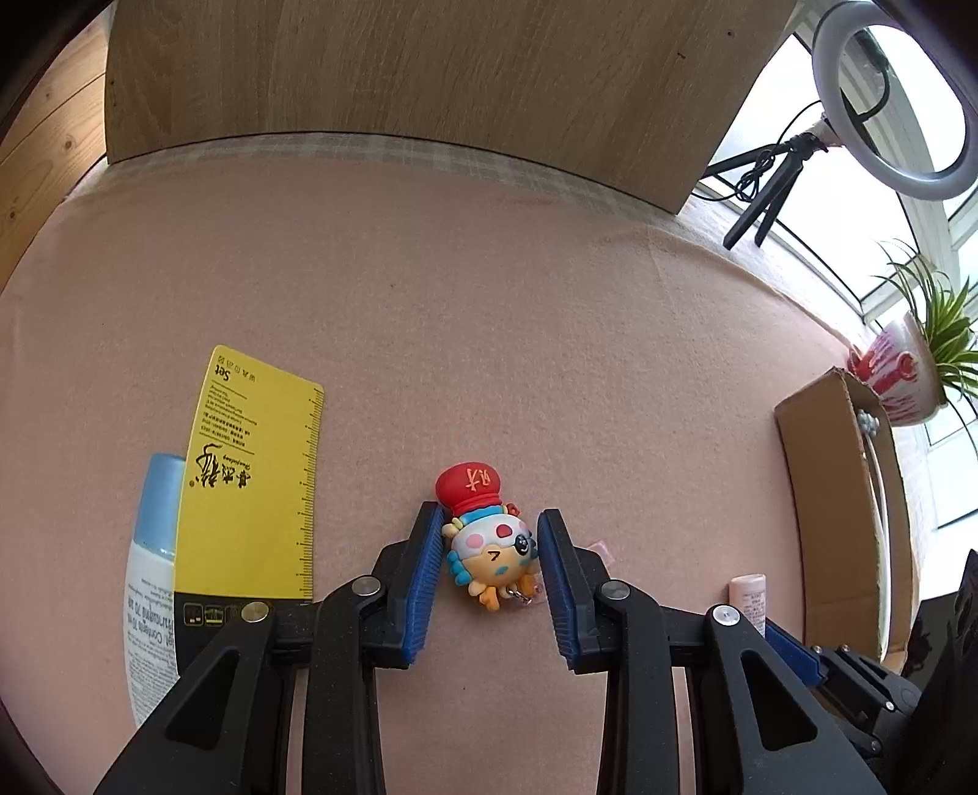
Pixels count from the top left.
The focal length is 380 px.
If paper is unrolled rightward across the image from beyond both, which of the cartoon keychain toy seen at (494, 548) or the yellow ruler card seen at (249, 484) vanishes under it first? the yellow ruler card
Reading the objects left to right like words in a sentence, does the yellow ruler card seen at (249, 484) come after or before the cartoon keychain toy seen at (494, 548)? before
